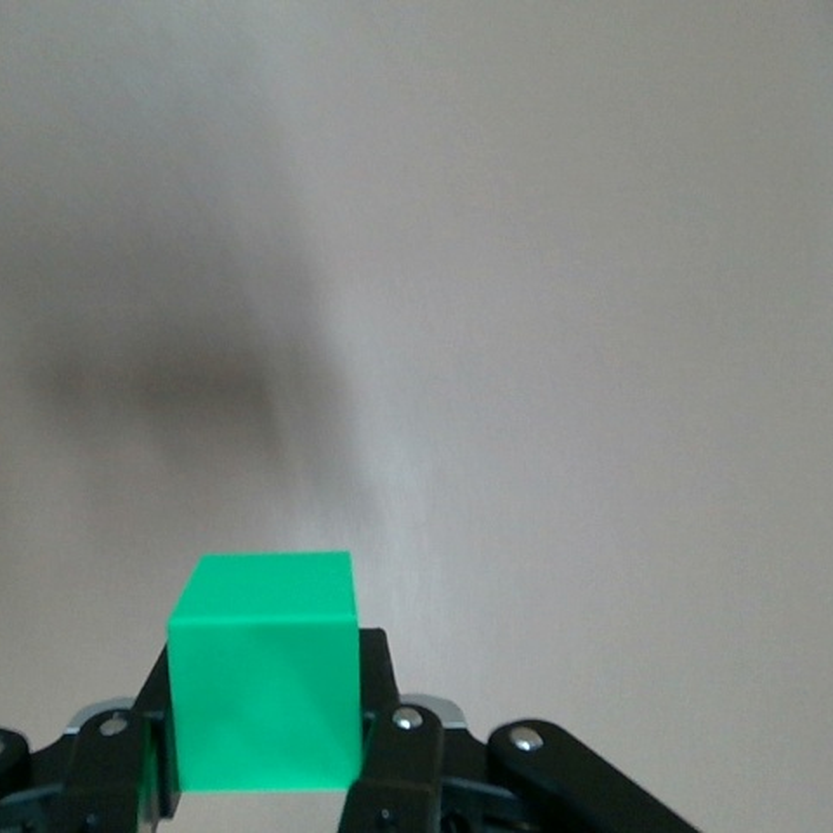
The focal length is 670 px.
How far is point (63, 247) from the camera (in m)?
0.285
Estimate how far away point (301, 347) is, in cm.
29.1
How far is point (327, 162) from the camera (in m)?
0.289
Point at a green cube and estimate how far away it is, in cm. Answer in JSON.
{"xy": [261, 629], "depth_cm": 12.4}
